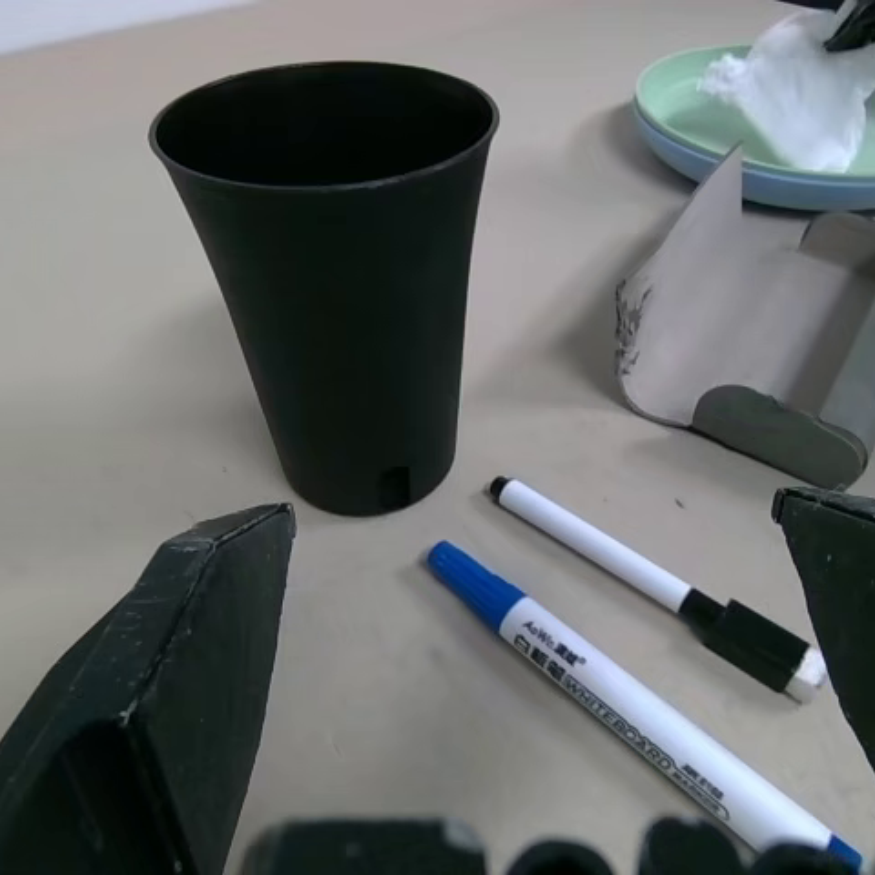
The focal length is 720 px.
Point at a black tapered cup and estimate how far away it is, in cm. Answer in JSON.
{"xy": [329, 272], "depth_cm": 15.4}
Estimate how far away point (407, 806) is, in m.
0.160
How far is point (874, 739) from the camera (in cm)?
8.1
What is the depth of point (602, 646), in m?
0.190
